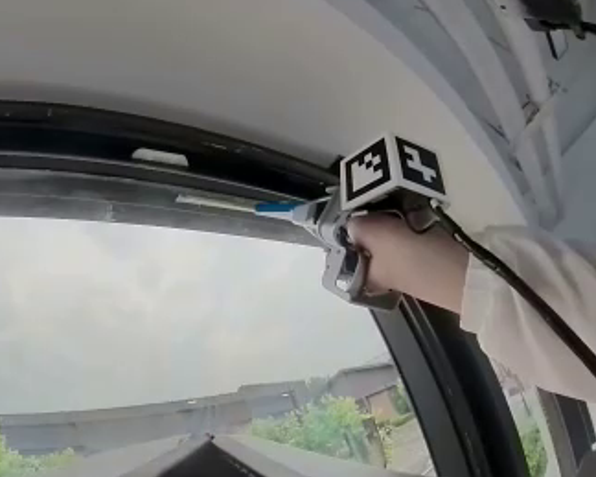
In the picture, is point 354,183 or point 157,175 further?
point 157,175

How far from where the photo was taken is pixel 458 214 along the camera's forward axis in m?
1.19

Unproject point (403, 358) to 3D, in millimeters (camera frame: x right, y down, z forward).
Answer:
(193, 197, 467)

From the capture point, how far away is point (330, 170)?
0.72m

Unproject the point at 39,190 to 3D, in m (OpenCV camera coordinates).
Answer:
(-0.362, -0.093, 0.296)

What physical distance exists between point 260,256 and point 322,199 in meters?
0.18

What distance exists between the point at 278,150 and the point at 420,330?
450 mm

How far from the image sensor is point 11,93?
27.8 centimetres

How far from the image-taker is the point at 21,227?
0.25 m

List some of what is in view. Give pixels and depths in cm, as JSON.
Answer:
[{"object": "squeegee", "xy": [247, 209], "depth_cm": 53.5}]

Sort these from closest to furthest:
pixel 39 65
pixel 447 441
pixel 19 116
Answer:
pixel 19 116 → pixel 39 65 → pixel 447 441

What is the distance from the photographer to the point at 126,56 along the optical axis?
1.154ft

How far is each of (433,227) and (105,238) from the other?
388mm

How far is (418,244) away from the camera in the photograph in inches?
10.22

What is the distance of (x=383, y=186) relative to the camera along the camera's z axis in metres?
0.26

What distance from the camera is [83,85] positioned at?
34.3 centimetres

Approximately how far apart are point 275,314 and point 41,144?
1.337 ft

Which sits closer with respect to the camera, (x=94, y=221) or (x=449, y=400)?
(x=94, y=221)
